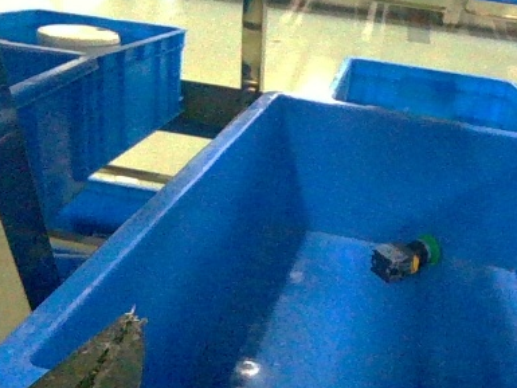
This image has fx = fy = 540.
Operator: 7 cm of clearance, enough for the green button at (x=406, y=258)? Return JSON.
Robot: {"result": true}
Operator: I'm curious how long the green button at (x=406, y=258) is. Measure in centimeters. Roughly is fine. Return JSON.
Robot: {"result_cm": 9}
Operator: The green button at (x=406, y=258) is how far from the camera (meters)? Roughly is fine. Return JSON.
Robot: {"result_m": 0.60}
